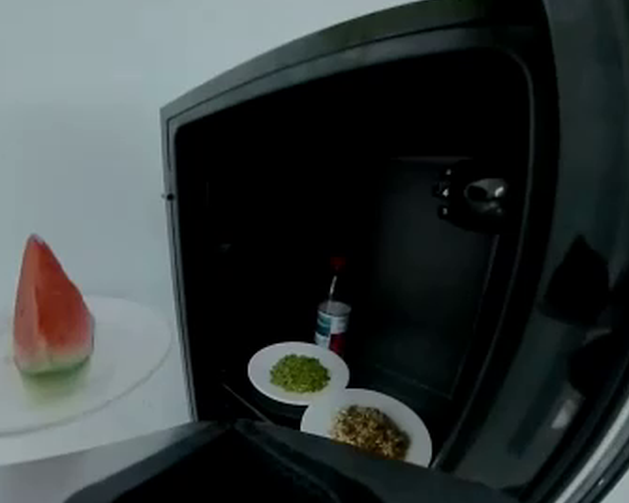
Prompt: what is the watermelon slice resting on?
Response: the watermelon slice is on a white plate.

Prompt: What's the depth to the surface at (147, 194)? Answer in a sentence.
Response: Its depth is about 54.4 centimetres.

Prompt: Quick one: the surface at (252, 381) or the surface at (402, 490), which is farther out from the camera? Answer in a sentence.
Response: The surface at (252, 381) is further away.

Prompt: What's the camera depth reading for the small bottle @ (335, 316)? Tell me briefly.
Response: Close to 51.5 centimetres.

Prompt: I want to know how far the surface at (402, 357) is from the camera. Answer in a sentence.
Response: It's 50.2 centimetres away.

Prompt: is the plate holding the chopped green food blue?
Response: no, that plate is white.

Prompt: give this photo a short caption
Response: food in and beside a dark open compartment

